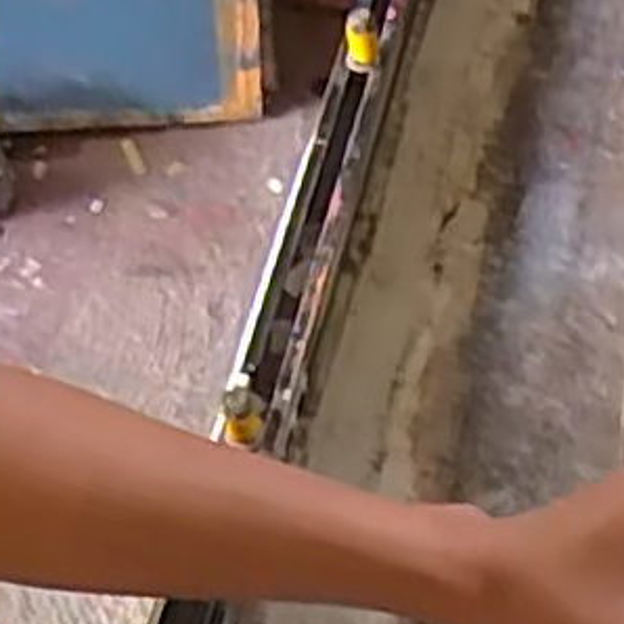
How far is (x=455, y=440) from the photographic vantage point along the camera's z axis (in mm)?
563

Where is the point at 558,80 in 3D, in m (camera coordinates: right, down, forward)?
(0.132, -0.124, 0.658)

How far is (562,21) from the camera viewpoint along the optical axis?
2.218 ft

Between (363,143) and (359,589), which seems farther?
(363,143)

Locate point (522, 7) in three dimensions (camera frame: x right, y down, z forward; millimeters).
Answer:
(117, -170, 685)

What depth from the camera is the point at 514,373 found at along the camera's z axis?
0.58m

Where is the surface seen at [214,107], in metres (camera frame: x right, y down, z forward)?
(-0.119, -0.256, 1.586)

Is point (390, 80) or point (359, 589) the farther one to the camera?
point (390, 80)

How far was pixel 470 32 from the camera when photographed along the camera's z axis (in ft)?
2.23

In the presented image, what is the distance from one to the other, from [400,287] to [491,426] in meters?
0.08

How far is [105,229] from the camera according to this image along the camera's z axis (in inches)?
61.09

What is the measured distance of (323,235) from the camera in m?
0.59

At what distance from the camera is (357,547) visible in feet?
1.27

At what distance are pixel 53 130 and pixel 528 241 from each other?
110.4 centimetres

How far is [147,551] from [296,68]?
4.625 ft

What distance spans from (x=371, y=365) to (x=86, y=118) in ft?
3.60

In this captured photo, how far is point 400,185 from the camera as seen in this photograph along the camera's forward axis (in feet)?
2.08

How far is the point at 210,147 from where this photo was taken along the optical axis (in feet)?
5.25

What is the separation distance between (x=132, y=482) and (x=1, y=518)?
0.04m

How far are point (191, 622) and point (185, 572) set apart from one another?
0.319 feet
